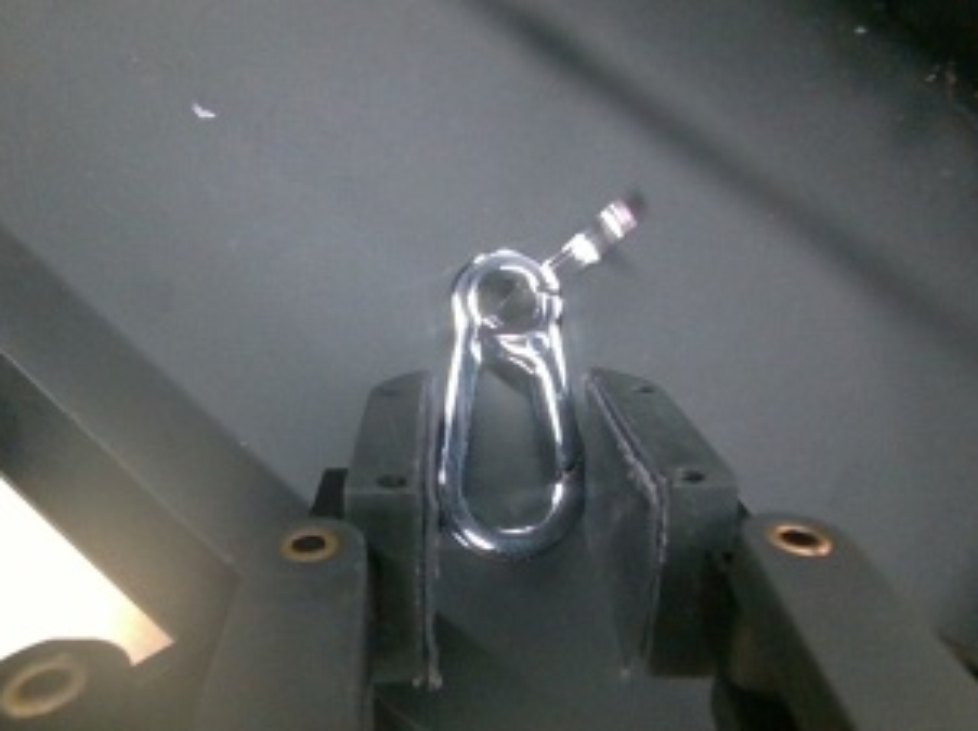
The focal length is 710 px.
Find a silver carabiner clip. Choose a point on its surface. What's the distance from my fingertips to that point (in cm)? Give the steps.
Where the fingertips would meet: at (503, 430), depth ≈ 11.2 cm
Silver carabiner clip: at (518, 339), depth ≈ 10.1 cm
Ahead = object depth − fingertip depth = 10.1 − 11.2 = -1.1 cm
Right of the fingertips ≈ 0.1 cm
Down from the fingertips ≈ -1.4 cm
Distance = √(ahead² + right² + down²) = √((-1.1)² + 0.1² + (-1.4)²) = 1.8 cm
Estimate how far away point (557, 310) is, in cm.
11.2
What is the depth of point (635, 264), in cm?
12.3
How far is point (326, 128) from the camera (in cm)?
12.7
